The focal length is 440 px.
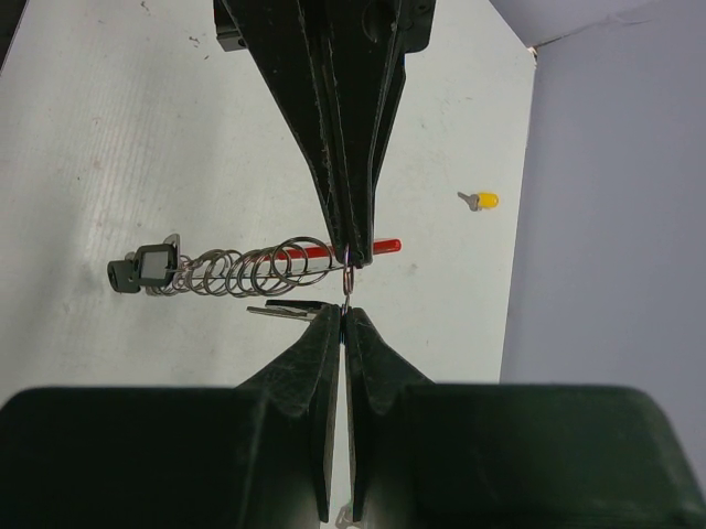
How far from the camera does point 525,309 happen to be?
2.375 ft

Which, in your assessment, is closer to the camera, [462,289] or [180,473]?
[180,473]

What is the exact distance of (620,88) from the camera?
703 mm

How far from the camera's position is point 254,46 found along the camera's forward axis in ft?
0.362

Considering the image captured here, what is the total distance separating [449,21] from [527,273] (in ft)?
1.372

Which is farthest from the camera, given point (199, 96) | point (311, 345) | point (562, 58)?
point (562, 58)

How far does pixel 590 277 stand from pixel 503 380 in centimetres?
21.5

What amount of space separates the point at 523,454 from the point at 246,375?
0.397 m

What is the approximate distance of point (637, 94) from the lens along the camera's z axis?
2.235ft

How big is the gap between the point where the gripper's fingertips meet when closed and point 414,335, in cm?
43.2

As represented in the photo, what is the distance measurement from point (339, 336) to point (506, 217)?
0.672 m

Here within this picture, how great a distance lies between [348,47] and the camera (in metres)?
0.110

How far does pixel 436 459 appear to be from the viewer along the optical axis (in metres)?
0.031

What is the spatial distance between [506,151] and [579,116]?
14.3cm

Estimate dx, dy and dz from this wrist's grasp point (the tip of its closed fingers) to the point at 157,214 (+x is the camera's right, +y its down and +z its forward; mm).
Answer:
(-154, -58, 201)

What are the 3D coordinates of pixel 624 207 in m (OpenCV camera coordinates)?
(0.414, -0.084, 0.650)

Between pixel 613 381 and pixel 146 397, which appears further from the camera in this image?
pixel 613 381

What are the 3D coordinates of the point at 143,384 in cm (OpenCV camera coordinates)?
(-16.3, 9.6, 34.0)

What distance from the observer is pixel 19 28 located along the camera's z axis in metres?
0.292

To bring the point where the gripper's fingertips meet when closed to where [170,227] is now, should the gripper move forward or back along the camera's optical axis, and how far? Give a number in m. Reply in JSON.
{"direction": "forward", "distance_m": 0.208}

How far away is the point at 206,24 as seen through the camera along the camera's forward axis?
38.2 cm

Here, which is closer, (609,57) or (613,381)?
(613,381)

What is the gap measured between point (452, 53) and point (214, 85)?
1.313 feet

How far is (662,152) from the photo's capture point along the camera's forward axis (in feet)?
2.072

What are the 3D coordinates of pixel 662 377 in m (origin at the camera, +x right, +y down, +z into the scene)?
(0.407, 0.150, 0.561)

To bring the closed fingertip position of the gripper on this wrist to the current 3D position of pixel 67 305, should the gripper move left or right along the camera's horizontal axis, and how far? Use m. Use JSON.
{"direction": "left", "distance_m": 0.199}

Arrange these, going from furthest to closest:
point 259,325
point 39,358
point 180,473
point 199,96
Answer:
point 259,325, point 199,96, point 39,358, point 180,473
